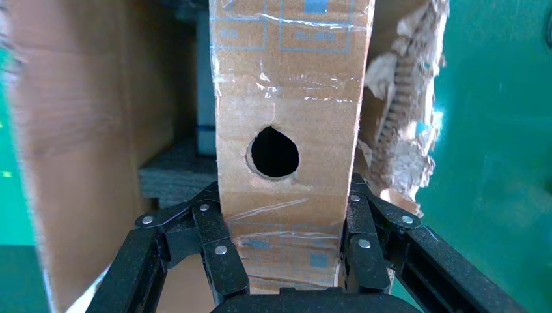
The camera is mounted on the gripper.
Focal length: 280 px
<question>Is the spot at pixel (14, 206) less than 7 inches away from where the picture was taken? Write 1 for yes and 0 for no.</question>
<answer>0</answer>
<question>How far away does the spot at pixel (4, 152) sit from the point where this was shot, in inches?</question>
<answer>Roughly 16 inches.</answer>
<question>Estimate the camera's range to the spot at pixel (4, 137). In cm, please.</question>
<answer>Roughly 40 centimeters.</answer>
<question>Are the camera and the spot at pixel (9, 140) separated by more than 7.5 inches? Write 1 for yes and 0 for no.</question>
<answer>1</answer>
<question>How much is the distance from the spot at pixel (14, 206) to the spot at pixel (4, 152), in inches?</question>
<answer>Roughly 3 inches.</answer>
